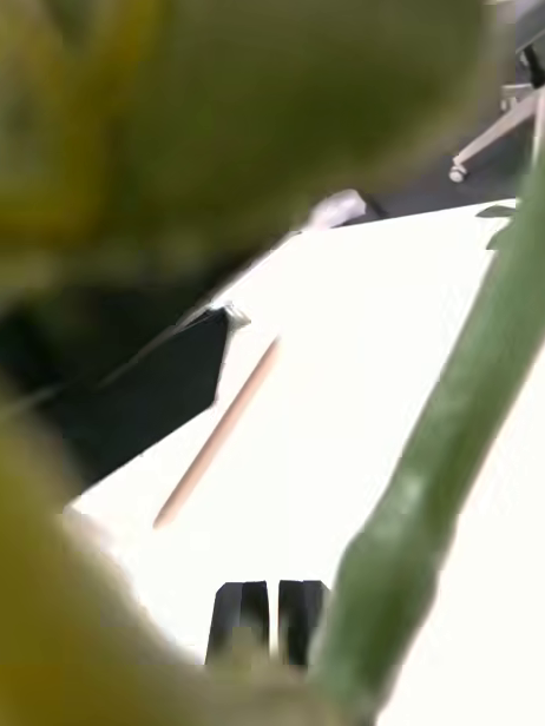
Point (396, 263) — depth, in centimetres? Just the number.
54.8

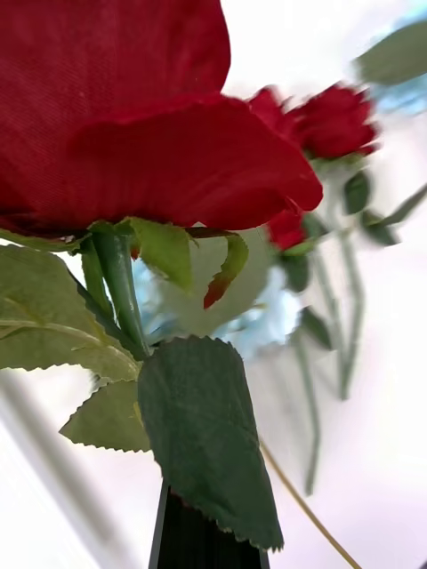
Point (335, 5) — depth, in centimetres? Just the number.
39.5

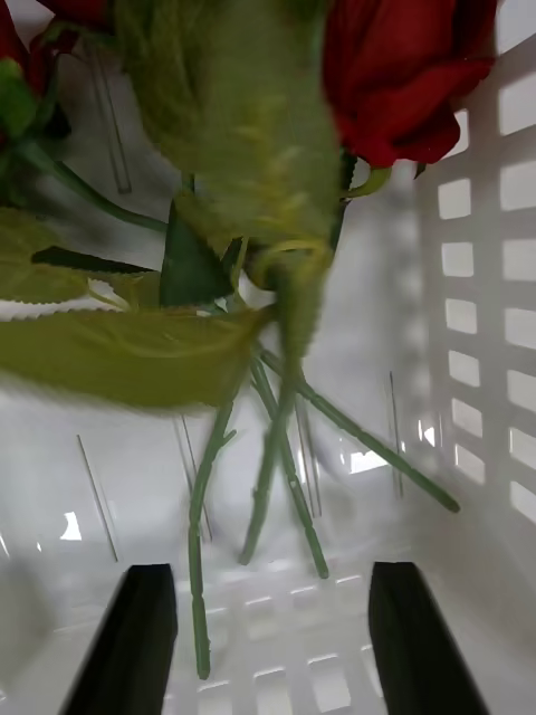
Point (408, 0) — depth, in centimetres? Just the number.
12.0

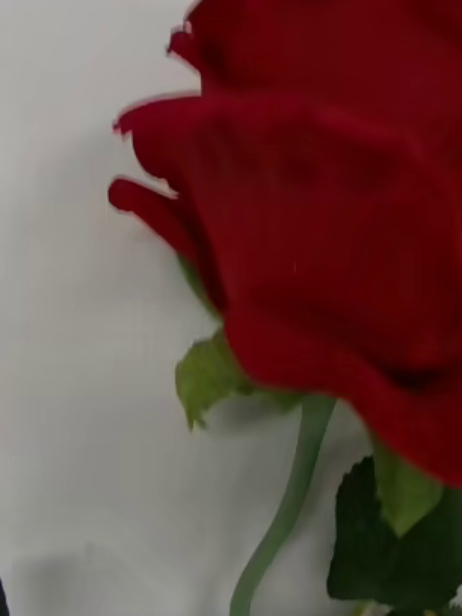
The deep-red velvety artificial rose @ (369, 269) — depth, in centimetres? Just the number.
7.8

